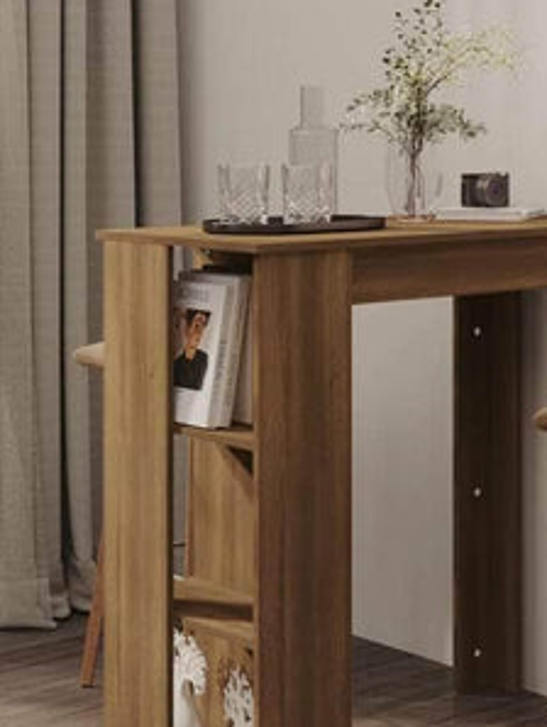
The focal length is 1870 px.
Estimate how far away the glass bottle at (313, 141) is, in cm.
310.9
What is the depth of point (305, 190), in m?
2.957
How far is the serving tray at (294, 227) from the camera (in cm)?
289.8
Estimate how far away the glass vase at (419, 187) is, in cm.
325.4
